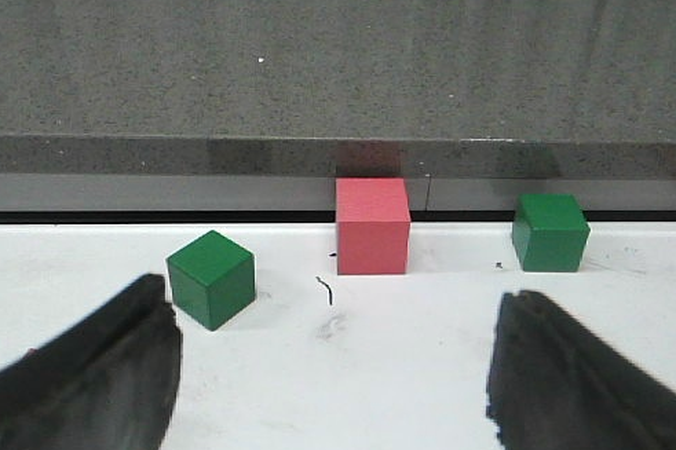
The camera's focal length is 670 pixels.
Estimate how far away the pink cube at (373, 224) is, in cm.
57.1
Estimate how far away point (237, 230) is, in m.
0.618
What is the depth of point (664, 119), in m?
0.622
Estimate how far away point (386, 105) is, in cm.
62.7
